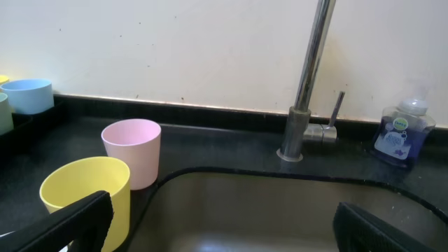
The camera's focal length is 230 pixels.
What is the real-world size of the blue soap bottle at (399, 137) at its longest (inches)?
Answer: 4.6 in
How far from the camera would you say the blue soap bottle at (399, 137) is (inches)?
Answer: 15.3 in
